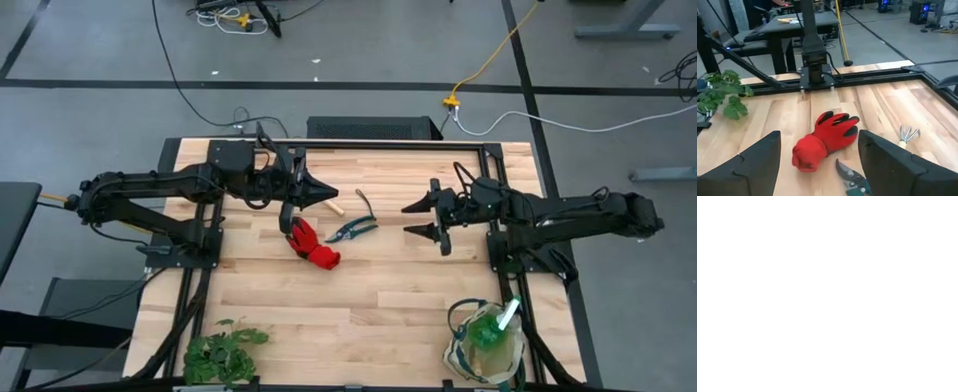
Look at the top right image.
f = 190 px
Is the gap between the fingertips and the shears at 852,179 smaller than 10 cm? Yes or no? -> no
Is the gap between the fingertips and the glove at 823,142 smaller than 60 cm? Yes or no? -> yes
